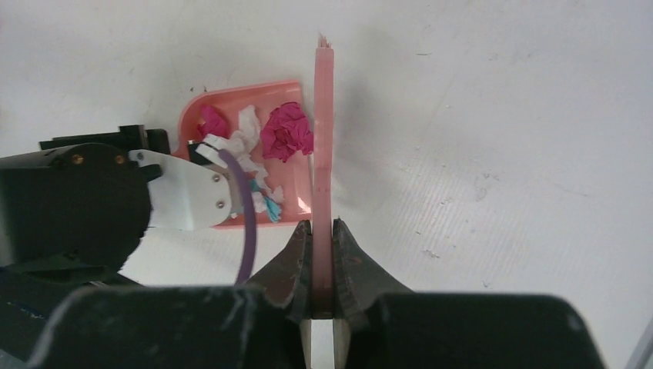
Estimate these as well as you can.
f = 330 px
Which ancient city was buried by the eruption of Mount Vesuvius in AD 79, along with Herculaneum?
The city of Pompeii was buried by the eruption.

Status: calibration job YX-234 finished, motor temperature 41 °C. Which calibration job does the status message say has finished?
The finished calibration job is YX-234.

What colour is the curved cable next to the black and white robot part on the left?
The curved cable is purple.

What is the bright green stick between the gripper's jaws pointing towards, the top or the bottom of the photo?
The top, but the stick is pink.

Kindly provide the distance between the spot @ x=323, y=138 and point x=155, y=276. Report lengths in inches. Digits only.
13.4

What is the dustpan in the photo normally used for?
Collecting swept-up dirt and rubbish

